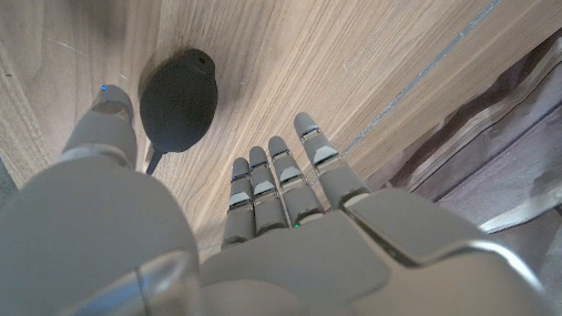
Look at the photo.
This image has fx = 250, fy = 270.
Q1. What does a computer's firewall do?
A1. Blocks unwanted network traffic

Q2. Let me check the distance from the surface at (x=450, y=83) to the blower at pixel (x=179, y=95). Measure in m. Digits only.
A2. 0.461

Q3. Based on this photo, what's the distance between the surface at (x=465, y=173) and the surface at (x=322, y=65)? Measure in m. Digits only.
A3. 0.444

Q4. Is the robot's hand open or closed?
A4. The hand is open, with its thumb spread away from the fingers.

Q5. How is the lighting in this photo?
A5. The scene is lit well enough to see the hand and the wood grain clearly.

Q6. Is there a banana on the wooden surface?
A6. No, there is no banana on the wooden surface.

